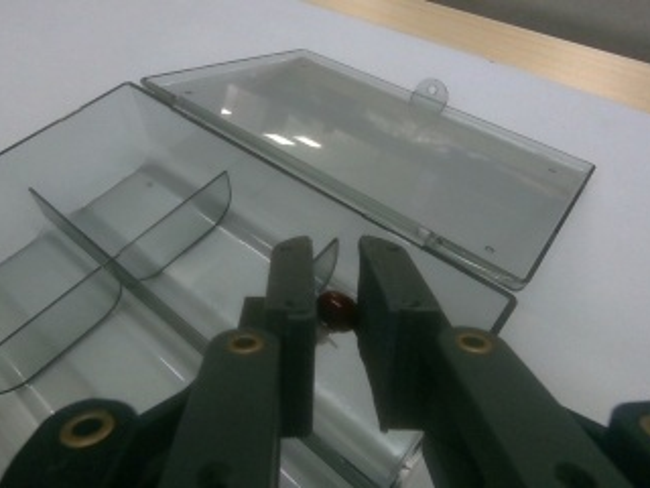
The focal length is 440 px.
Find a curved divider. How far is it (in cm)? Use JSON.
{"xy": [171, 218], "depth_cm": 17.7}
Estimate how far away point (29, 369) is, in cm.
15.7
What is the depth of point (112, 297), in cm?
17.2
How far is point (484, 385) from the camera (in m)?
0.060
